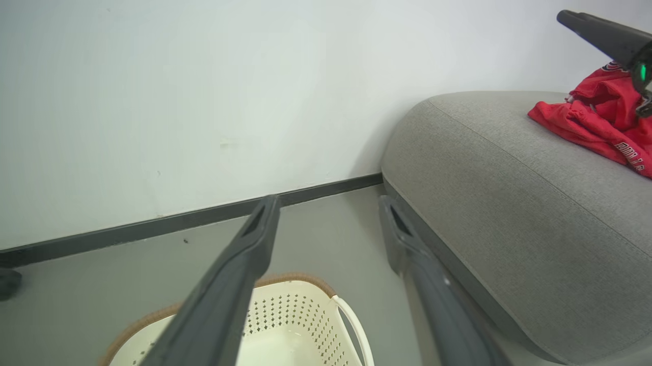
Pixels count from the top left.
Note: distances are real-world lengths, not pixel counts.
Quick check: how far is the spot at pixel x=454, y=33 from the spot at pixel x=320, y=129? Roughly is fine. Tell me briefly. Roughly 37 cm.
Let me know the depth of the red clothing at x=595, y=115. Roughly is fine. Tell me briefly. Roughly 40 cm.
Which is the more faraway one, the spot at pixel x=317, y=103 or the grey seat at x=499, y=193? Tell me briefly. The spot at pixel x=317, y=103, it's more distant.
